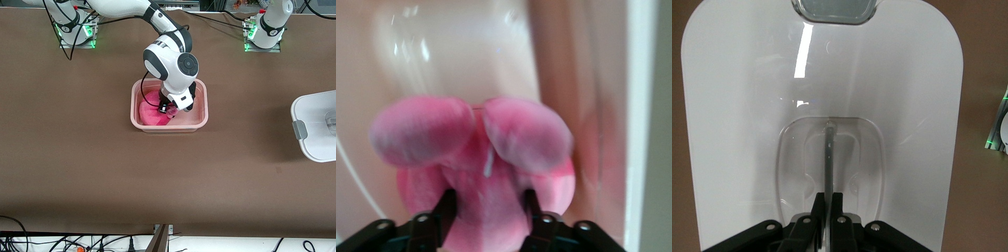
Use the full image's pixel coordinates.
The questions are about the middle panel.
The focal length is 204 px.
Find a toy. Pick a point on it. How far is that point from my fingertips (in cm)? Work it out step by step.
Where the fingertips would meet: pixel (492, 200), depth ≈ 16.4 cm
Toy: pixel (519, 131), depth ≈ 13.1 cm
Forward = object depth - fingertip depth = 13.1 - 16.4 = -3.3 cm
Right of the fingertips ≈ 2.0 cm
Down from the fingertips ≈ -5.7 cm
Distance = sqrt(forward^2 + right^2 + down^2) = sqrt((-3.3)^2 + 2.0^2 + (-5.7)^2) = 6.9 cm
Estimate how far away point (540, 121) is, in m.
0.135
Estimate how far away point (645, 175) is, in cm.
30.6
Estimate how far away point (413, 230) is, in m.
0.105
